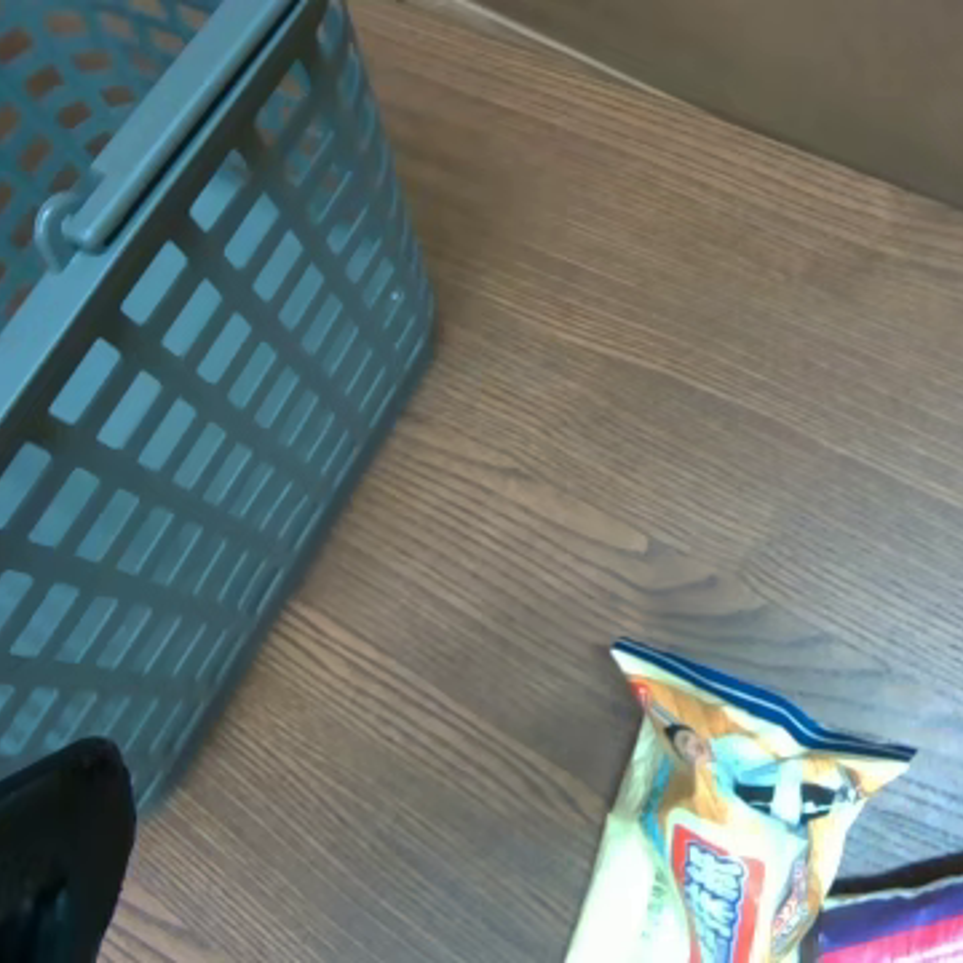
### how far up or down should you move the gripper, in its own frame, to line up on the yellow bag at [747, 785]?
down: 19.2 cm

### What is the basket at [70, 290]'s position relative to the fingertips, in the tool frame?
left: 12.6 cm, then up: 2.0 cm, then forward: 14.7 cm

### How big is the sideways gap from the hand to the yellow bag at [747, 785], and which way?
right: 7.2 cm

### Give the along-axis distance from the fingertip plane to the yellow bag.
19.0 cm

